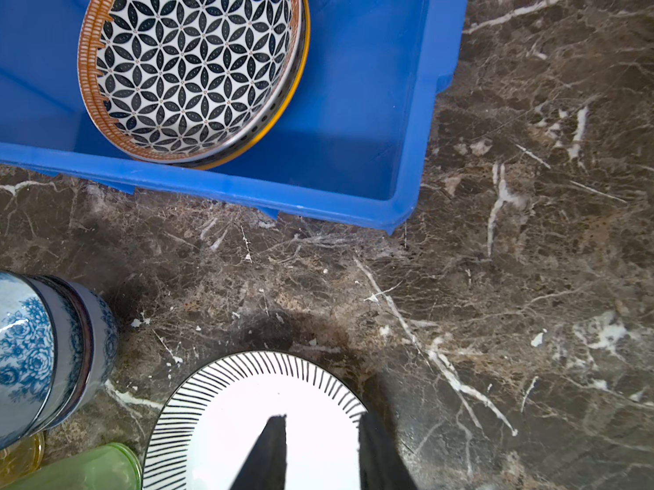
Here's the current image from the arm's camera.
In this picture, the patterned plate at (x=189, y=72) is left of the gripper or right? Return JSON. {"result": "left"}
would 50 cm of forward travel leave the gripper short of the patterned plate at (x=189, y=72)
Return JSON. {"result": false}
